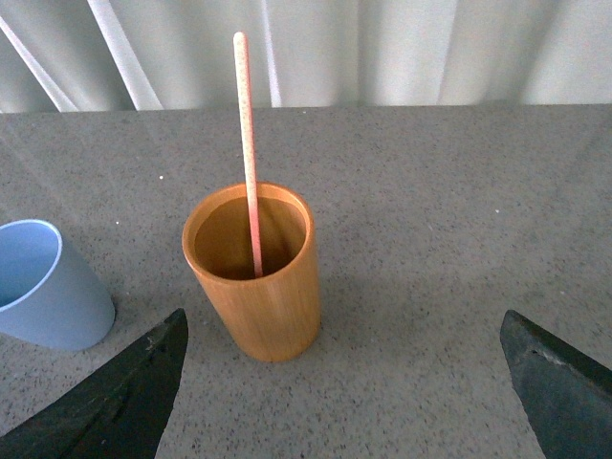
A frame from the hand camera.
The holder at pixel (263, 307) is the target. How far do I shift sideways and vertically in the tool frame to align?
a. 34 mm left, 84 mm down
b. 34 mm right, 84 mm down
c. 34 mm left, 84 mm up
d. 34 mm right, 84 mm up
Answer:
a
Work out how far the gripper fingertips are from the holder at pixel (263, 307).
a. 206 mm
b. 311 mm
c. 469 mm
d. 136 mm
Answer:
d
